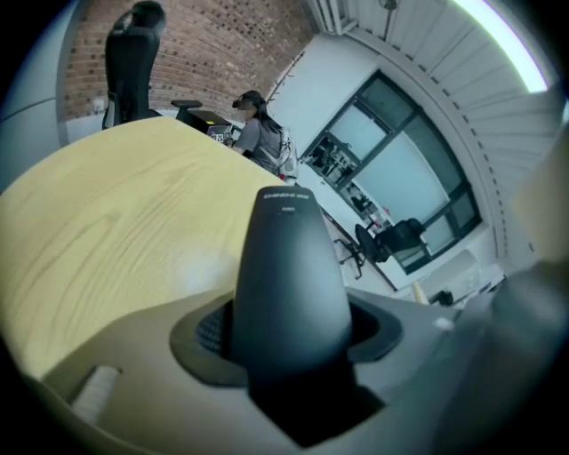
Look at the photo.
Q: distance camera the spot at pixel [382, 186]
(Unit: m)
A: Around 1.983 m.
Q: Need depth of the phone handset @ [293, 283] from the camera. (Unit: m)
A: Around 0.074 m.
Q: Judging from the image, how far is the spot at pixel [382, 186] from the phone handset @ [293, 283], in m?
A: Around 2.610 m.
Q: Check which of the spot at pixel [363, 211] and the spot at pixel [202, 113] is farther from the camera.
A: The spot at pixel [363, 211].
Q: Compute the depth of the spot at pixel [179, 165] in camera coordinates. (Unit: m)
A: Around 0.200 m.
